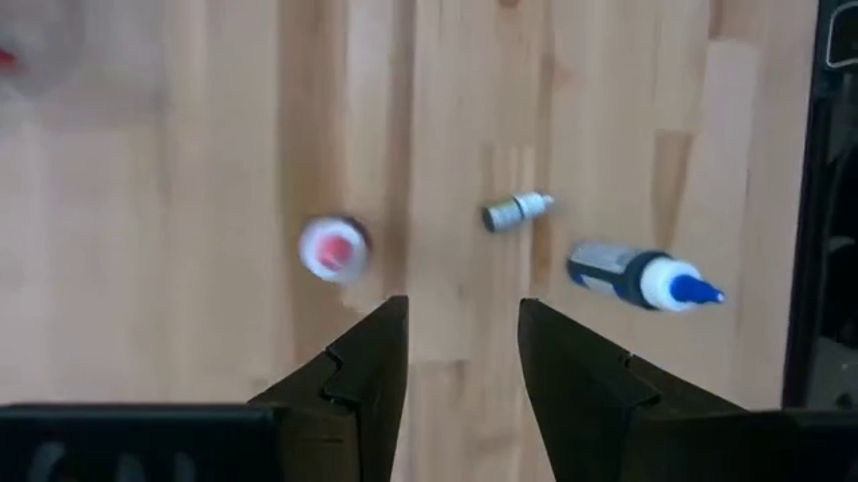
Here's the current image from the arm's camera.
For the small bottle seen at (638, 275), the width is 3.3 cm.
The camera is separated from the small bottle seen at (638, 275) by 24.2 cm.
